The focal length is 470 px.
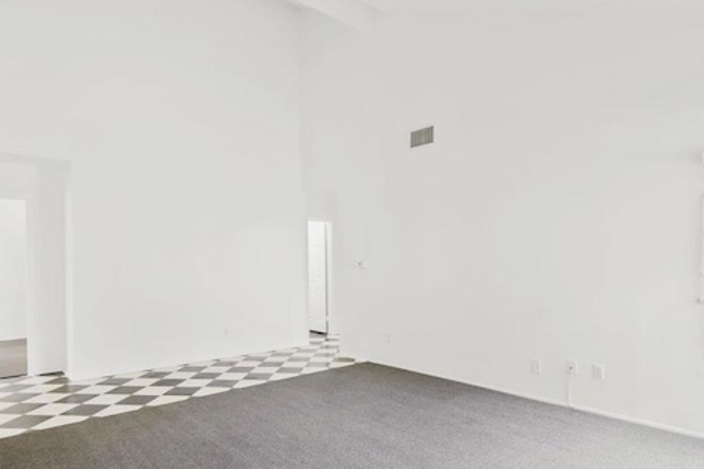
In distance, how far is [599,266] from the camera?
3.99 m

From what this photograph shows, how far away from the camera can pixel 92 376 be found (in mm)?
5084

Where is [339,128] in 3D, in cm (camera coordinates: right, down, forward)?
(-17, -145, 656)

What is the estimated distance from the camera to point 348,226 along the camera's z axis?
640 cm

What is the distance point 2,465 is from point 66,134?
3455 millimetres

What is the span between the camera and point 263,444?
3.23m

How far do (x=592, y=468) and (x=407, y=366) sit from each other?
2.84 metres

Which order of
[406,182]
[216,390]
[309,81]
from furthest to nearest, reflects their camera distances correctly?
[309,81] > [406,182] > [216,390]

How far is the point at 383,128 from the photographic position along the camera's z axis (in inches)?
236

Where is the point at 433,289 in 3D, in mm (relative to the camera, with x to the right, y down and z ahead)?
(937, 640, 5346)

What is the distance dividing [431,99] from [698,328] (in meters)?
3.46

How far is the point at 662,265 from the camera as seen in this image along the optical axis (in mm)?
3622

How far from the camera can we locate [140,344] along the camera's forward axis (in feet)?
17.9

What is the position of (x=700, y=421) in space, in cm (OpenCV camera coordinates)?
(259, 139, 337)

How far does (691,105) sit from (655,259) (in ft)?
3.81

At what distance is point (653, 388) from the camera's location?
3.61 meters

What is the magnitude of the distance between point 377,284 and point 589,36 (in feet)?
11.3

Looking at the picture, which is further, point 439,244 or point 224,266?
point 224,266

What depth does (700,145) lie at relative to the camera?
11.4ft

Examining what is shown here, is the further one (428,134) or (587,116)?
(428,134)

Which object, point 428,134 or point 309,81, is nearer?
point 428,134

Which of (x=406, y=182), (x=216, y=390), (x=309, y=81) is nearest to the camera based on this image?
(x=216, y=390)

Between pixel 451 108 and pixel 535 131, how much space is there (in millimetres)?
1073
